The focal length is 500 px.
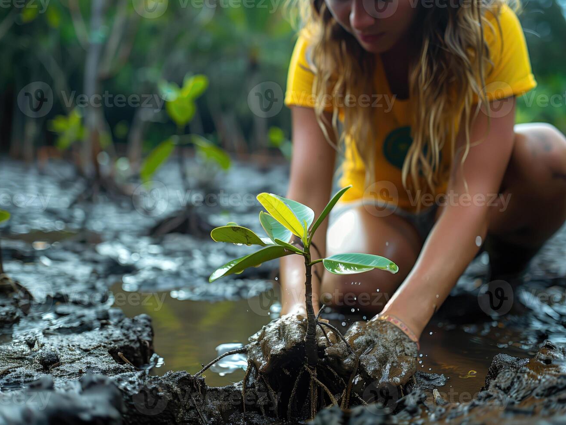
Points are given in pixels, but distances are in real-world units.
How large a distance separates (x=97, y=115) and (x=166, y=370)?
3915mm

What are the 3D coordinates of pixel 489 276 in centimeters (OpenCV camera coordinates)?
(75, 23, 179)

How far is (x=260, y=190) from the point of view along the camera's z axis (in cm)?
563

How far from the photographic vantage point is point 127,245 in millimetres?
2532

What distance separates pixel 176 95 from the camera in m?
2.85

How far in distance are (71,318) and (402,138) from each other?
111 centimetres

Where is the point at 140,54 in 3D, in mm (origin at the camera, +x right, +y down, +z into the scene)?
(-4133, -4598, 14616)

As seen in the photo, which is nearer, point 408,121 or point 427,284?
point 427,284

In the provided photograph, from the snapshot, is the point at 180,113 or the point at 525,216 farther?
the point at 180,113

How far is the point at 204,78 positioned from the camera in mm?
2801

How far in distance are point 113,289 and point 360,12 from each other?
121 cm

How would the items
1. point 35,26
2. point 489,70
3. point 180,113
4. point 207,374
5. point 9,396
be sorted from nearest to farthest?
point 9,396 → point 207,374 → point 489,70 → point 180,113 → point 35,26

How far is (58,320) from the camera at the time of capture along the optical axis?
1.30 m

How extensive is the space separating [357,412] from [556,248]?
237cm

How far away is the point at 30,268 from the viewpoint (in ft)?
6.06

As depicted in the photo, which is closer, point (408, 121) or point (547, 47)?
point (408, 121)

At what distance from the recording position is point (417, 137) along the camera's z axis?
1.39 meters

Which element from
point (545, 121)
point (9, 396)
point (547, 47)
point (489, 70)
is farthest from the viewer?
point (545, 121)

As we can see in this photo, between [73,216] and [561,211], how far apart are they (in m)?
2.96

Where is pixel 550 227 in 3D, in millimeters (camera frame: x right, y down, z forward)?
(860, 49, 1582)

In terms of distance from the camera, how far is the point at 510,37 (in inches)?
52.4

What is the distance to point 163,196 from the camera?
5385 millimetres

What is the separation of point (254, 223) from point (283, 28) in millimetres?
8496
